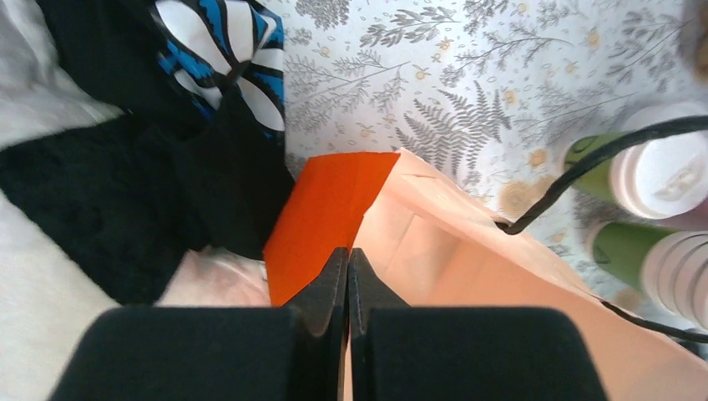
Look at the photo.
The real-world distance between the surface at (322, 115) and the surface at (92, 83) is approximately 207 millimetres.
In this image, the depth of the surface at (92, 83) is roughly 289 millimetres.
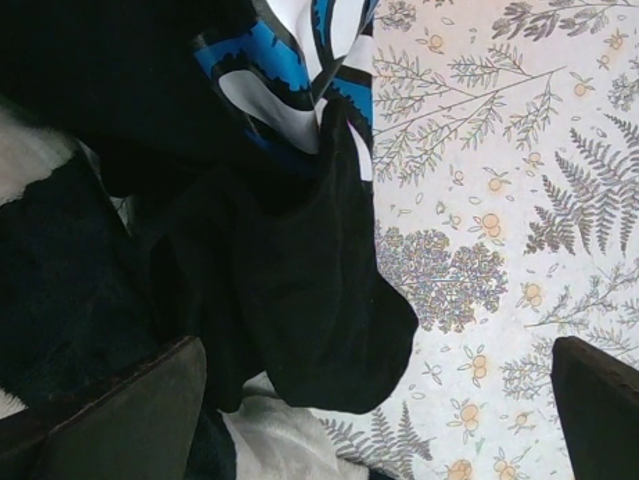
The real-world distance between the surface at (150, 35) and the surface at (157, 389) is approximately 171 millimetres.
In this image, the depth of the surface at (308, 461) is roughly 319 millimetres.
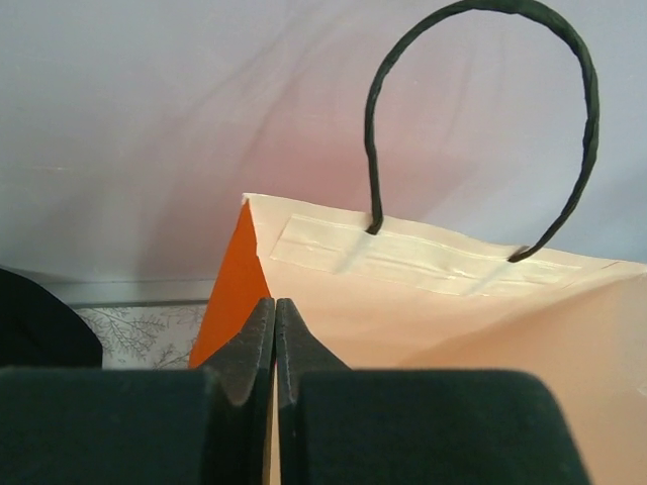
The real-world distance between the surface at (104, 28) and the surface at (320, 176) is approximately 163 millimetres.
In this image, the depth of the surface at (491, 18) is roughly 214 millimetres.
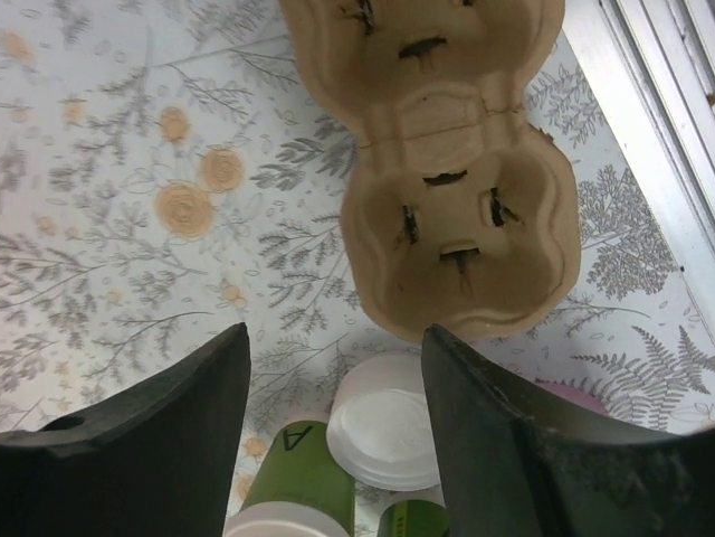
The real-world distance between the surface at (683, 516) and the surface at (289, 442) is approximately 329 millimetres.
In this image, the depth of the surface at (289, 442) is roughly 344 millimetres.
